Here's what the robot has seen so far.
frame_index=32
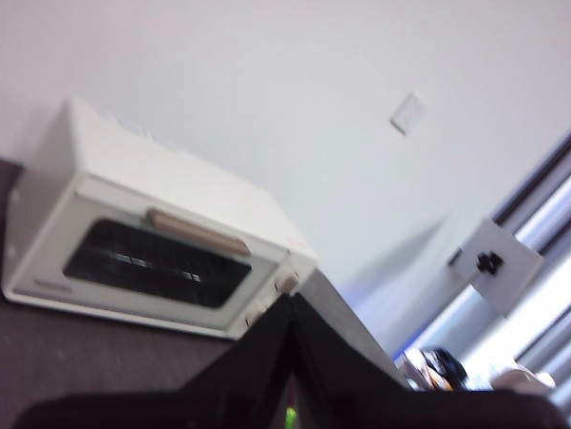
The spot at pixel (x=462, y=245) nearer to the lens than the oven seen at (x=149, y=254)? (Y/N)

N

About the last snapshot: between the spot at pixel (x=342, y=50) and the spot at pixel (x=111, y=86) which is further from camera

spot at pixel (x=342, y=50)

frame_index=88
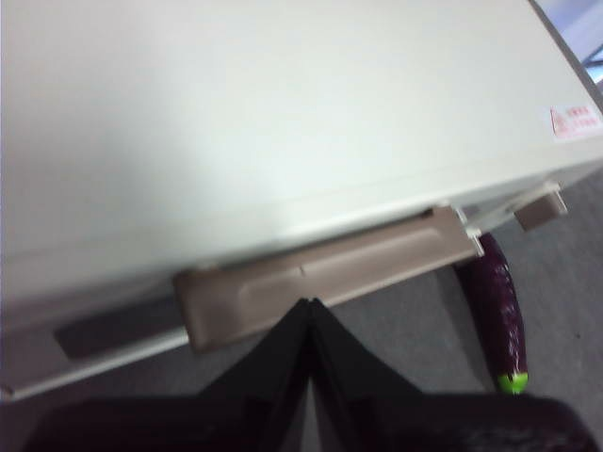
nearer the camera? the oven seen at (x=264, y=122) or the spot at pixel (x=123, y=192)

spot at pixel (x=123, y=192)

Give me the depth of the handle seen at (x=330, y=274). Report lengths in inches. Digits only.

7

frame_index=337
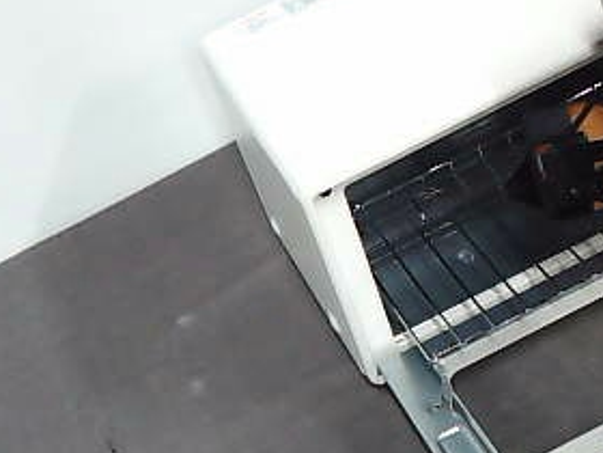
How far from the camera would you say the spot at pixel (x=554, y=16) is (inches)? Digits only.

23

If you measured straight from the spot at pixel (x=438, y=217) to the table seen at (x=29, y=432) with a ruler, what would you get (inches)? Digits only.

14

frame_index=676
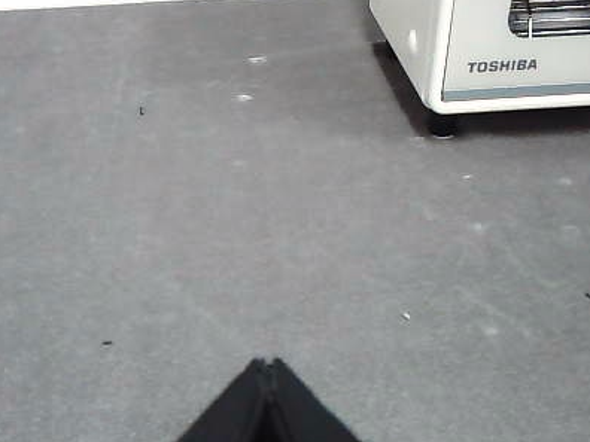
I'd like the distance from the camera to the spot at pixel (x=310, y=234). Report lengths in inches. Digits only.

14

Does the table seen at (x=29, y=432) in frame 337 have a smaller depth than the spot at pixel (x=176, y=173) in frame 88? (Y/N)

N

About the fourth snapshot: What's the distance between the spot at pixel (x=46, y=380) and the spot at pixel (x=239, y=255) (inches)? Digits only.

4

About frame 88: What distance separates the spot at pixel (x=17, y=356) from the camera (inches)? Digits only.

7

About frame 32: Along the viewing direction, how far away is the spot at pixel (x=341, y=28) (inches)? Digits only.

34

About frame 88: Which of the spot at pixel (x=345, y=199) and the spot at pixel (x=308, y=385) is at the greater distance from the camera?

spot at pixel (x=345, y=199)

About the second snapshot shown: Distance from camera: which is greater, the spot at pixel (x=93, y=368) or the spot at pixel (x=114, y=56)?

spot at pixel (x=93, y=368)

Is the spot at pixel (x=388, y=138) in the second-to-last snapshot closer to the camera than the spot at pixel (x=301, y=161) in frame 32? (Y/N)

Y

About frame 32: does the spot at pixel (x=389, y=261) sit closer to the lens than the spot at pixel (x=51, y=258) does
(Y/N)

N

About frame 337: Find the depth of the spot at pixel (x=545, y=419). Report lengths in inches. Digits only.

24

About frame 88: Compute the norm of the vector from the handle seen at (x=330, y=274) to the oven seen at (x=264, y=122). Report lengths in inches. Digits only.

3

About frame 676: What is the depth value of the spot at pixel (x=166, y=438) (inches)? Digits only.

10

